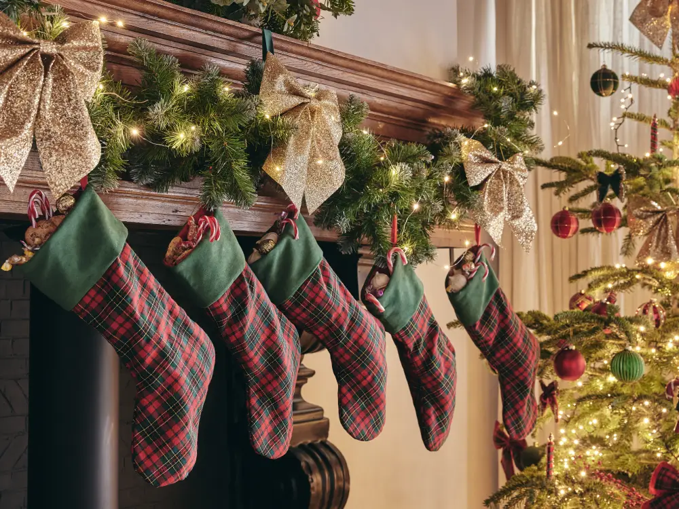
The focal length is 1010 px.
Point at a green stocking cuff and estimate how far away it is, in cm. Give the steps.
Location: (76, 252)
Opposite edges: (45, 293), (108, 210)
Span in pixels = sqrt((108 - 45)^2 + (293 - 210)^2) = 104 px
Physical span ≈ 16.0 cm
Depth = focal length * physical span / span in pixels = 1010 * 16.0 / 104 = 155.4 cm
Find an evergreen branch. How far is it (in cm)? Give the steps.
Location: (631, 52)
Opposite edges: (589, 43), (671, 62)
Span in pixels = sqrt((671 - 589)^2 + (62 - 43)^2) = 84 px
Physical span ≈ 18.1 cm
Depth = focal length * physical span / span in pixels = 1010 * 18.1 / 84 = 217.6 cm
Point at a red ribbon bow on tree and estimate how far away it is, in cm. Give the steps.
Location: (508, 449)
Opposite edges: (496, 421), (513, 474)
Span in pixels = sqrt((513 - 496)^2 + (474 - 421)^2) = 56 px
Physical span ≈ 12.8 cm
Depth = focal length * physical span / span in pixels = 1010 * 12.8 / 56 = 230.9 cm
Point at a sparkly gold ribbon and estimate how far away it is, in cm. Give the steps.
Location: (308, 138)
Opposite edges: (271, 53), (319, 205)
Span in pixels = sqrt((319 - 271)^2 + (205 - 53)^2) = 159 px
Physical span ≈ 27.2 cm
Depth = focal length * physical span / span in pixels = 1010 * 27.2 / 159 = 172.8 cm
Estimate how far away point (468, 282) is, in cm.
198.6
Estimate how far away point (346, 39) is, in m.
2.198
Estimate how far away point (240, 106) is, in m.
1.642
